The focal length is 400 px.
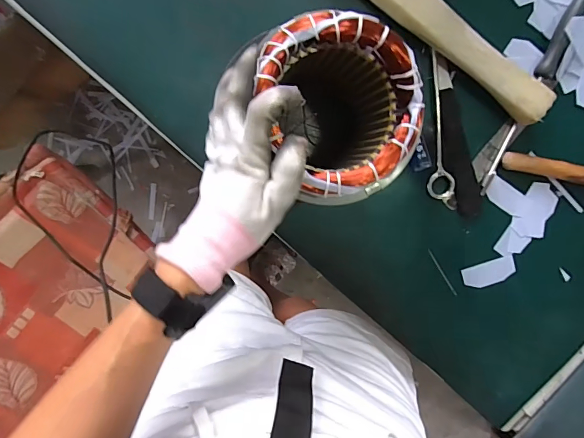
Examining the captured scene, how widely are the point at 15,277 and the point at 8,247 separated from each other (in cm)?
5.0

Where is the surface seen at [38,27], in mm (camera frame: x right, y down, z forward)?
(-279, -211, 429)

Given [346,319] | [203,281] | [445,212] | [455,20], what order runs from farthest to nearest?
[346,319], [445,212], [455,20], [203,281]

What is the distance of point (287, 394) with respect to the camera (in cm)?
34.0

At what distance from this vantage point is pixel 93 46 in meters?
0.43

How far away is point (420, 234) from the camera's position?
1.648 ft

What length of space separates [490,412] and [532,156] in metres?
0.35

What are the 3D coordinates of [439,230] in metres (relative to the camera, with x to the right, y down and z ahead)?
(0.186, 0.015, 0.504)

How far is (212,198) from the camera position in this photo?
0.989 feet

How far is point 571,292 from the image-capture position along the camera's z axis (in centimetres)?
53.0

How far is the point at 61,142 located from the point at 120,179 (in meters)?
0.19

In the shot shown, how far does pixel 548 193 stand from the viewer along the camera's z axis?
51.0cm

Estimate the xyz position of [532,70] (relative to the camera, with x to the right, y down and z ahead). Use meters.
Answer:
(0.289, -0.178, 0.479)

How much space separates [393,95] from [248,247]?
0.17 metres

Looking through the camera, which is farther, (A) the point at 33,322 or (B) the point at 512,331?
(A) the point at 33,322

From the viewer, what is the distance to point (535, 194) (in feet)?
1.67

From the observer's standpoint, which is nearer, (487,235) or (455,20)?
(455,20)

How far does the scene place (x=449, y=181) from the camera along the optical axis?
487mm

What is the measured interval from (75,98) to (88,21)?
2.510 feet

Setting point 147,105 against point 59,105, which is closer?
point 147,105

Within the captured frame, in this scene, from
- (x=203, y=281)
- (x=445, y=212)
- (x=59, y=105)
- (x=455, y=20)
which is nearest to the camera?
(x=203, y=281)

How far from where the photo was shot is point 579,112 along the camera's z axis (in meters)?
0.49

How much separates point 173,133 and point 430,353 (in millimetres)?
419
